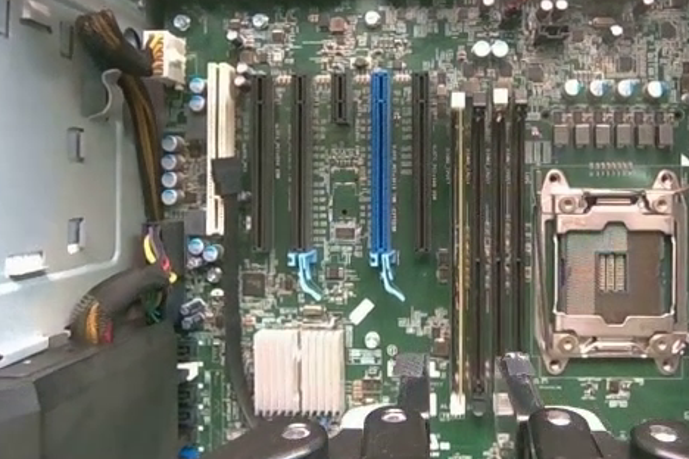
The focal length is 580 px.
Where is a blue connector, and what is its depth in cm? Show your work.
Position in the image: (383, 165)
Endpoints: (374, 69), (387, 291)
Apparent size = √((387 − 374)² + (291 − 69)²) = 222 px
Physical size ≈ 11.0 cm
Depth = focal length × physical size / apparent size = 580 × 11.0 / 222 = 28.7 cm
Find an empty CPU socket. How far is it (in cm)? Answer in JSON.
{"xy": [610, 268], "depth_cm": 29.2}
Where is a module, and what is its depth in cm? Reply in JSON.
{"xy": [458, 246], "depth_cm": 29.5}
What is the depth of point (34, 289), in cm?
21.9
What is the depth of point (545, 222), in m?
0.294
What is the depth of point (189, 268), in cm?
29.1
